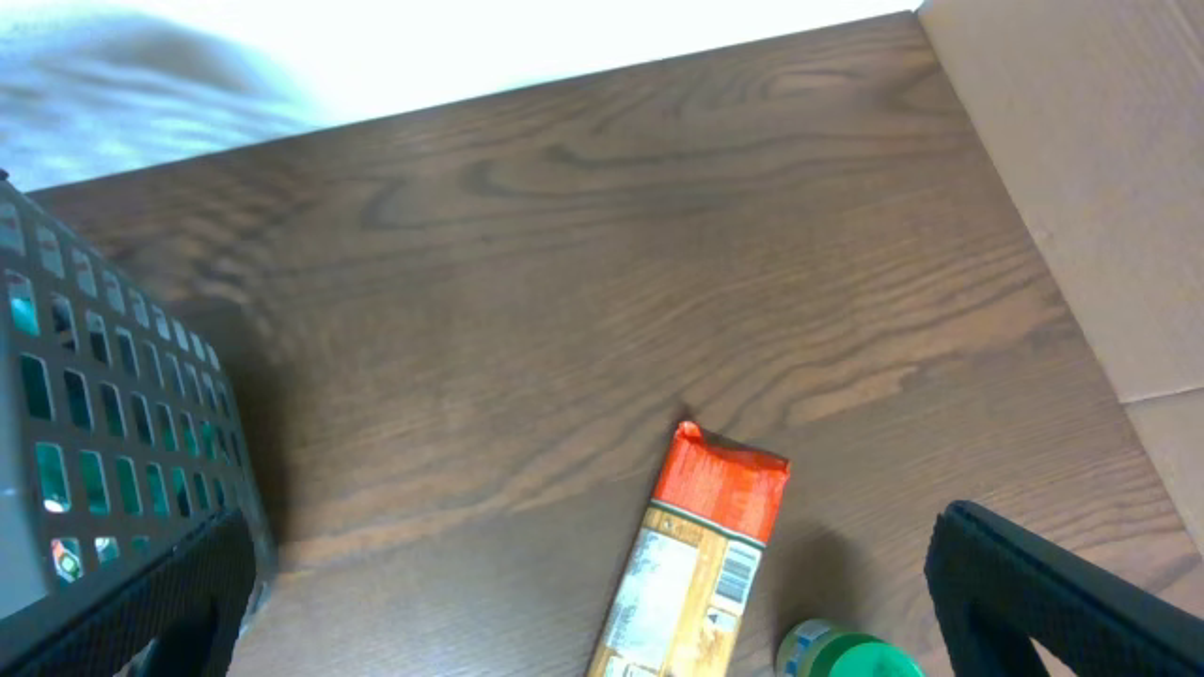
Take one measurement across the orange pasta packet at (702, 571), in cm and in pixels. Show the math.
Physical size: about 8.4 cm
Opposite edges: (635, 547), (749, 589)
Apparent size = sqrt((749 - 635)^2 + (589 - 547)^2) = 121 px
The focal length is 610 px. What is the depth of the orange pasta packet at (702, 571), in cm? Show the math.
Depth = focal length * physical size / apparent size = 610 * 8.4 / 121 = 42.3 cm
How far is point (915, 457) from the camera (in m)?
0.47
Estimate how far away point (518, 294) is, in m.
0.49
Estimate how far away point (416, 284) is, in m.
0.49
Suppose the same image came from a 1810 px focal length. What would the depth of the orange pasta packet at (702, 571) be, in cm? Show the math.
Depth = focal length * physical size / apparent size = 1810 * 8.4 / 121 = 125.7 cm
